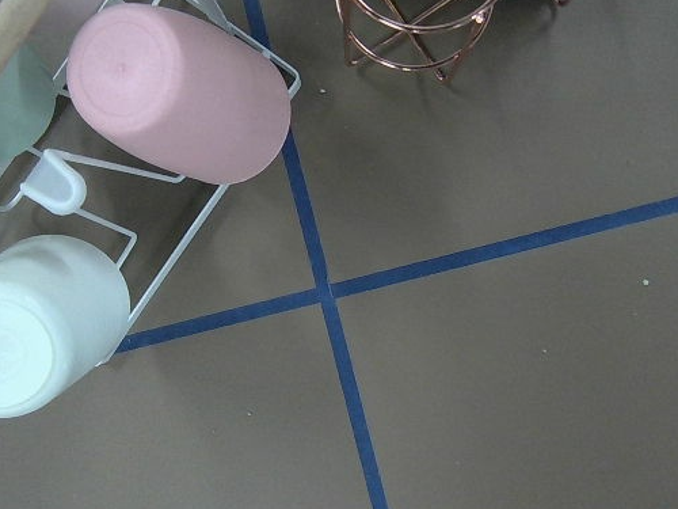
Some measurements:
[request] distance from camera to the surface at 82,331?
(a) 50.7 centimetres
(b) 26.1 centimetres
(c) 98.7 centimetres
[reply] b
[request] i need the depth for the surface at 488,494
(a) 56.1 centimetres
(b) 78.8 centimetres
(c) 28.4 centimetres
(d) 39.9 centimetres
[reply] d
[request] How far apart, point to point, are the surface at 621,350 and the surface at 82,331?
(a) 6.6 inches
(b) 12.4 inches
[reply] b
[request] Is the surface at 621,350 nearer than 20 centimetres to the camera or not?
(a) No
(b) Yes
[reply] a
